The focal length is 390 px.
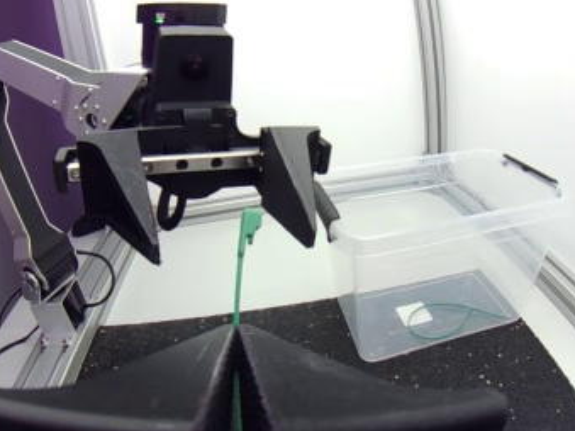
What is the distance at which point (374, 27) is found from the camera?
0.75 meters

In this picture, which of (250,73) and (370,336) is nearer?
(370,336)

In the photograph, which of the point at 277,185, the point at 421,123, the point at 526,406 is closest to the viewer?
the point at 277,185

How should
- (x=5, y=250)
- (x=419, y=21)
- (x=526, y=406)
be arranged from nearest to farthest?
(x=526, y=406) → (x=419, y=21) → (x=5, y=250)

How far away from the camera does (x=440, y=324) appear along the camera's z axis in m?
0.41

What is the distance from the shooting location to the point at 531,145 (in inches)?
21.12

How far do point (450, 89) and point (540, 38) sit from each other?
32.8 cm

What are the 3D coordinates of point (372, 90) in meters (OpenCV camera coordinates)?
(0.192, -0.275, 0.811)

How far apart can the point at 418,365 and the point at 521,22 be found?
529 mm

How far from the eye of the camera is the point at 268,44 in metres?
0.75

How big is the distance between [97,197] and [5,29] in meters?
1.68

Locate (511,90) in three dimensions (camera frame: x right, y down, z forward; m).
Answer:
(0.390, -0.215, 0.560)

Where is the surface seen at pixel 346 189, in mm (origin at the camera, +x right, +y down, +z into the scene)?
(76, -33, 487)

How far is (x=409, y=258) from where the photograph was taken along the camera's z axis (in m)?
0.34

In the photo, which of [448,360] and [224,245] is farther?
[224,245]

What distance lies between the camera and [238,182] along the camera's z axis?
8.93 inches

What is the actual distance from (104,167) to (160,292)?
0.49 metres

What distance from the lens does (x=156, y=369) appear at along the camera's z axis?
2.35 inches

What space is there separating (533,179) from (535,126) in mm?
178

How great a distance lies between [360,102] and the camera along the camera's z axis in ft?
2.69

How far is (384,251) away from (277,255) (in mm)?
379

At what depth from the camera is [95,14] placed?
0.66 m

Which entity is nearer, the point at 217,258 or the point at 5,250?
the point at 217,258
